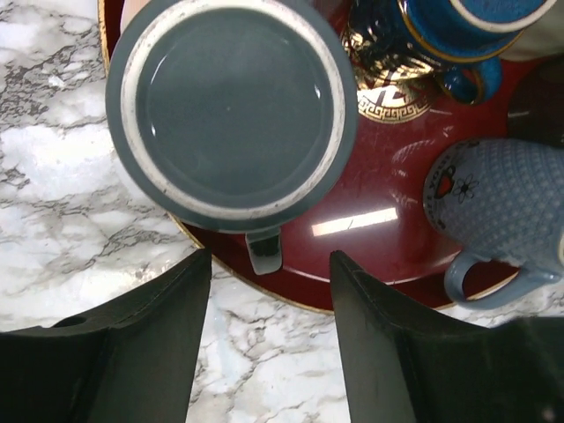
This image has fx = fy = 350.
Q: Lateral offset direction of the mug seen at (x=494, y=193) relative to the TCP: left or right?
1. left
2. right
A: 2
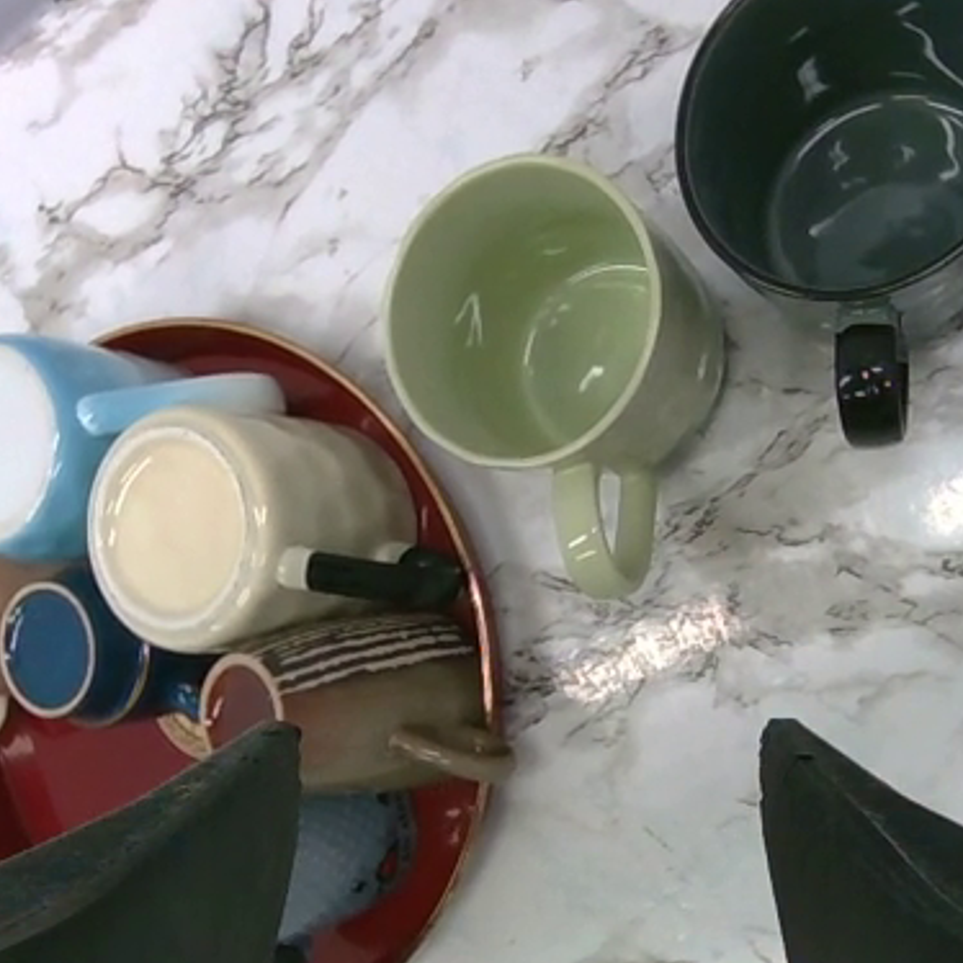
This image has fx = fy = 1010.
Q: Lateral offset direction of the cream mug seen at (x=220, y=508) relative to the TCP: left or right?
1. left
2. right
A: 1
